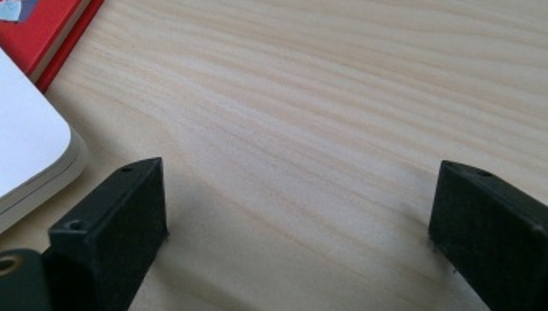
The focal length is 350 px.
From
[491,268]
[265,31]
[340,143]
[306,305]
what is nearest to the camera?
[491,268]

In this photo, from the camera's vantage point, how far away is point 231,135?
0.118 metres

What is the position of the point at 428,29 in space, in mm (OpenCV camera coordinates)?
(64, -52, 145)

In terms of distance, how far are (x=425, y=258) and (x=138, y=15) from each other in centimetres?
14.1

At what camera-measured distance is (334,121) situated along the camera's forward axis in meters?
0.122

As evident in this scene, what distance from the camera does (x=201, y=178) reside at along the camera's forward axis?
11.0 centimetres

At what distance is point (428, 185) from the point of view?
0.111m

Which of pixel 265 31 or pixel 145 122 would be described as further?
pixel 265 31

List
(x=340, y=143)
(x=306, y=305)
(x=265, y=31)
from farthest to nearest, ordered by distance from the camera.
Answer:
(x=265, y=31) > (x=340, y=143) > (x=306, y=305)

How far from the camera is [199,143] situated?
11.6 centimetres

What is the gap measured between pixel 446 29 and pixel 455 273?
0.100 m

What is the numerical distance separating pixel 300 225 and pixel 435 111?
6.5 cm

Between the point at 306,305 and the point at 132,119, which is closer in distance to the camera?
the point at 306,305

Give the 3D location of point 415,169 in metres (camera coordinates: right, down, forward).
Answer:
(0.046, 0.004, 0.113)

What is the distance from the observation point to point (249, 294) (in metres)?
0.093

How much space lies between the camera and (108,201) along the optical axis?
0.065 meters

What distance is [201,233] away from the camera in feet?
0.332

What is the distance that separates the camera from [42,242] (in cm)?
9.8

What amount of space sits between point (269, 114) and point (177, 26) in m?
0.059

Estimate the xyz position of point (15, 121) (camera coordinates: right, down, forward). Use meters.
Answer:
(-0.070, -0.009, 0.092)

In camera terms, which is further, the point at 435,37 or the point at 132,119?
the point at 435,37

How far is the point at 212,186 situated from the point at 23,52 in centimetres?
8.5

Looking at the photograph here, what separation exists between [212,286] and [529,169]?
0.106 metres
